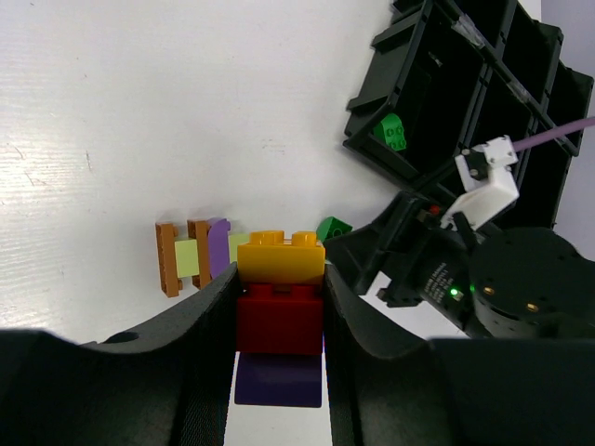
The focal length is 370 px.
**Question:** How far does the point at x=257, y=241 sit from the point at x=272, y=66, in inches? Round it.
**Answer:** 12 in.

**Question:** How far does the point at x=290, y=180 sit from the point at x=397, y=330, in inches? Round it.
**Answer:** 13 in.

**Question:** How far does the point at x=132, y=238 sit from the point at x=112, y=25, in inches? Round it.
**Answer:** 7 in.

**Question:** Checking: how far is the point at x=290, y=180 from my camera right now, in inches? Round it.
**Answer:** 16 in.

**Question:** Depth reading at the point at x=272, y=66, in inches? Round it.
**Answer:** 15 in.

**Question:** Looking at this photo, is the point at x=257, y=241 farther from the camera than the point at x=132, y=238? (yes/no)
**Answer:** No.

